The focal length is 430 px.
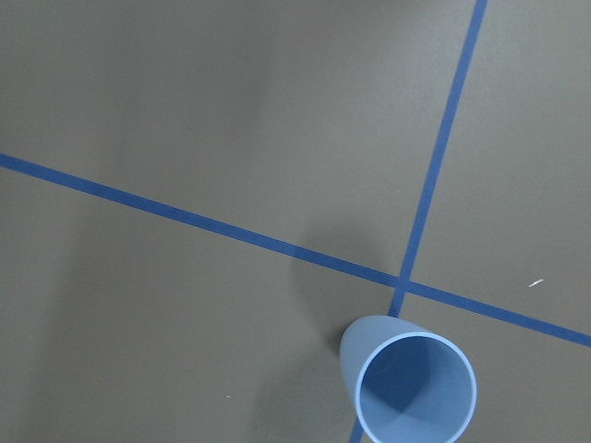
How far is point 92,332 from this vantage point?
0.35 meters

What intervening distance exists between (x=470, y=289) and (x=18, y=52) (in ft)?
1.39

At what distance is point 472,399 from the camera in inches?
10.62

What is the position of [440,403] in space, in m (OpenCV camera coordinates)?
(0.101, 0.125, 0.298)

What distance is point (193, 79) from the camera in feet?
1.16

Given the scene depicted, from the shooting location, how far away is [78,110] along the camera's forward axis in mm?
343

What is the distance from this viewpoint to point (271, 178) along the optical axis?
0.36m

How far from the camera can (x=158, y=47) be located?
1.144ft

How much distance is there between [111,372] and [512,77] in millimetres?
426

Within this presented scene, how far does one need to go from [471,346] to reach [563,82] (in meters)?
0.25

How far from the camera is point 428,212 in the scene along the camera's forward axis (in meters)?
0.38

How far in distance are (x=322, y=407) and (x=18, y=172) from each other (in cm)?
31.4

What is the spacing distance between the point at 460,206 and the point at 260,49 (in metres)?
0.22

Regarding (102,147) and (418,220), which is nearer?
(102,147)

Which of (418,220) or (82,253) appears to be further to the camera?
(418,220)

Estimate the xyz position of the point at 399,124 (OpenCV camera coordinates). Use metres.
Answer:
(0.089, -0.086, 0.371)

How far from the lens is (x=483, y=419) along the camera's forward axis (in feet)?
1.25

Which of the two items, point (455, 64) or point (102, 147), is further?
point (455, 64)

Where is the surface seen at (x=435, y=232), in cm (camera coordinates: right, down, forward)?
(12.2, 0.7, 37.6)

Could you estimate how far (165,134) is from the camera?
13.80 inches

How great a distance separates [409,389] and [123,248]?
25.3 centimetres
